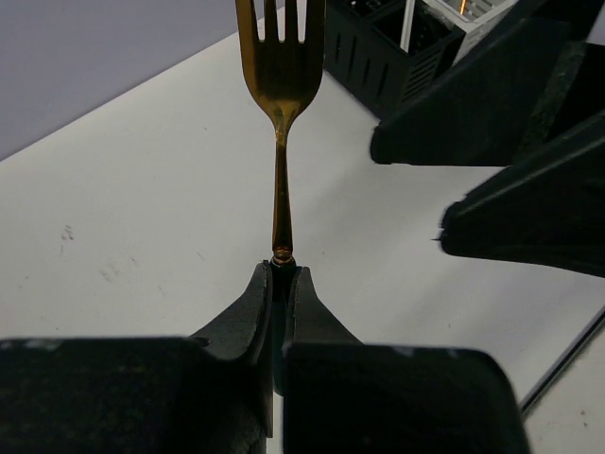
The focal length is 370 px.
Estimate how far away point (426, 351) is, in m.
0.03
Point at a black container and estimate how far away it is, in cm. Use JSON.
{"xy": [366, 61], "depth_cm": 50.4}
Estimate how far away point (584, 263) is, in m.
0.10
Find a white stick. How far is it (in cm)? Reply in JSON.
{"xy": [408, 14], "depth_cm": 48.4}
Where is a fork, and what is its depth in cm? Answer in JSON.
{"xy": [282, 70], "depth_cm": 10.8}
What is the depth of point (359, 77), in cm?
53.6
